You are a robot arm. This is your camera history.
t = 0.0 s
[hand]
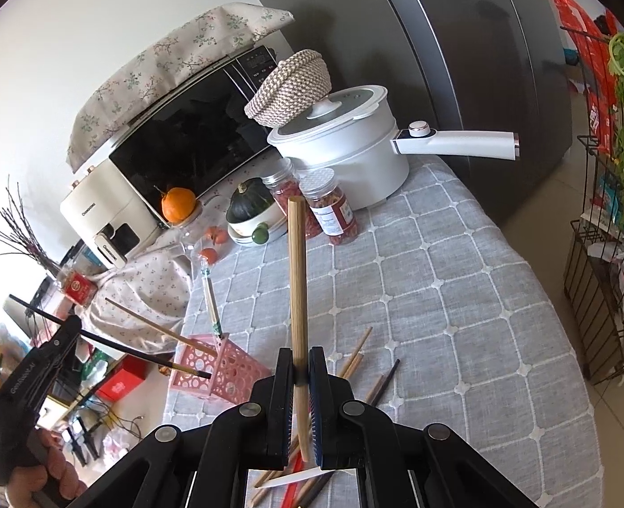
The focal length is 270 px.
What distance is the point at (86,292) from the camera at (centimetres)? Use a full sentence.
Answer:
In camera coordinates, the point at (86,292) has a depth of 64.2 cm.
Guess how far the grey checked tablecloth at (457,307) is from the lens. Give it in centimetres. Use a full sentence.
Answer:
The grey checked tablecloth at (457,307) has a depth from the camera of 28.8 cm.
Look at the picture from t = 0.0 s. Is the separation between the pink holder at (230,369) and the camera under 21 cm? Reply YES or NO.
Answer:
NO
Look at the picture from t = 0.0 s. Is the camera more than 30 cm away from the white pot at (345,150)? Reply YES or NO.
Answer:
YES
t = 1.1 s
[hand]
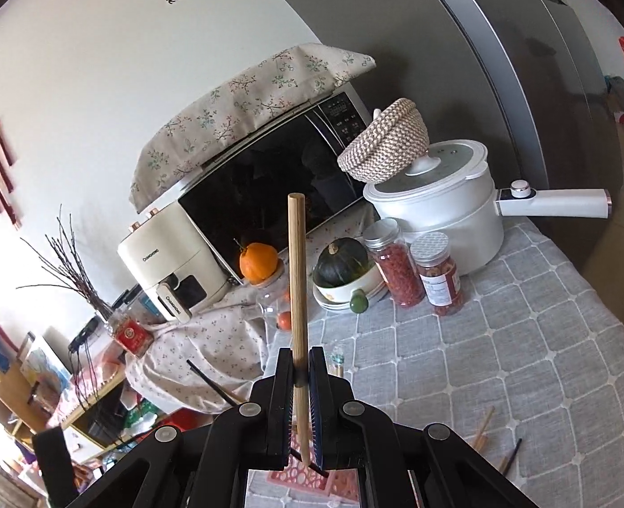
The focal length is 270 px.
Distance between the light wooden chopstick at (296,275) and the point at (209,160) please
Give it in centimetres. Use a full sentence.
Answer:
The real-world distance between the light wooden chopstick at (296,275) and the point at (209,160) is approximately 51.4 cm.
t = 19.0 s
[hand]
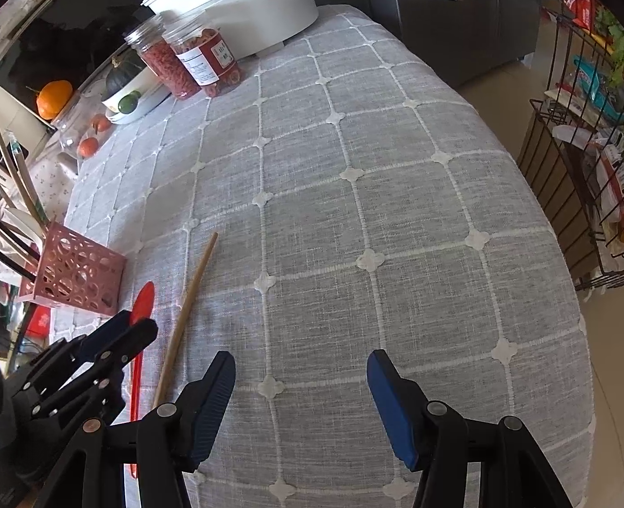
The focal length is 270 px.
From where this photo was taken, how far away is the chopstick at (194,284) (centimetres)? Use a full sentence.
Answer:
The camera is separated from the chopstick at (194,284) by 19.6 cm.
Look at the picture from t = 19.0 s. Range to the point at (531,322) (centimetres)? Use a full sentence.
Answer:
The distance between the lens and the point at (531,322) is 12.1 cm.
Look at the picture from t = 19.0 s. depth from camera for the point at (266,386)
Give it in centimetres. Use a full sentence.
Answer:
The range from the camera to the point at (266,386) is 15.5 cm.
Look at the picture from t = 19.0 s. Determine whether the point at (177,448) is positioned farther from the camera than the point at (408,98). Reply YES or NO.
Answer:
NO
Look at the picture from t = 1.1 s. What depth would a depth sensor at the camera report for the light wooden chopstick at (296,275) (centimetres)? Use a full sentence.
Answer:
The distance from the camera to the light wooden chopstick at (296,275) comes out to 10.7 cm.
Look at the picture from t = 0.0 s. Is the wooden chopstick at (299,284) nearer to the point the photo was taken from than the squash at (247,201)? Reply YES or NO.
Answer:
YES
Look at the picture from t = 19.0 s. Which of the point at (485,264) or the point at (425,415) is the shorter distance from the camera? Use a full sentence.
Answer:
Comparing how far the point at (485,264) and the point at (425,415) are from the camera, the nearer is the point at (425,415).
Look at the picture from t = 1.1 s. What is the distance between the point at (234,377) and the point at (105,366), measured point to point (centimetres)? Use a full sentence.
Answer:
Between the point at (234,377) and the point at (105,366), the distance is 51.8 cm.
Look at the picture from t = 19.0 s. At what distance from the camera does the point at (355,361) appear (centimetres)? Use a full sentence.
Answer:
The camera is separated from the point at (355,361) by 14.7 cm.
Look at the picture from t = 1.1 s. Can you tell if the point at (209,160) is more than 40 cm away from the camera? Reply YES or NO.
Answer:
YES
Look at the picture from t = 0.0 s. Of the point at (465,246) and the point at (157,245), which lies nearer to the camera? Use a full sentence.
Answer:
Comparing the point at (465,246) and the point at (157,245), the smaller distance from the camera belongs to the point at (465,246).
